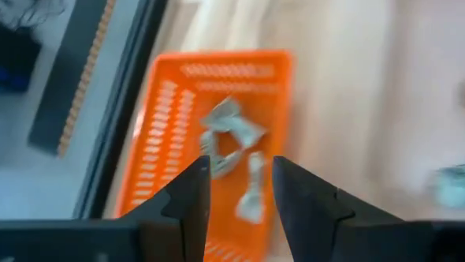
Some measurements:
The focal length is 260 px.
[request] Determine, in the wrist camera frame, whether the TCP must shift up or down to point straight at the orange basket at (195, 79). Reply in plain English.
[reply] The answer is up.
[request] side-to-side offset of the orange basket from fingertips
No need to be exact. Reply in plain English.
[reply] Maybe 3 cm to the left.
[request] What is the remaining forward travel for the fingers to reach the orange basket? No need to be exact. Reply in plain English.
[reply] 12 cm more.
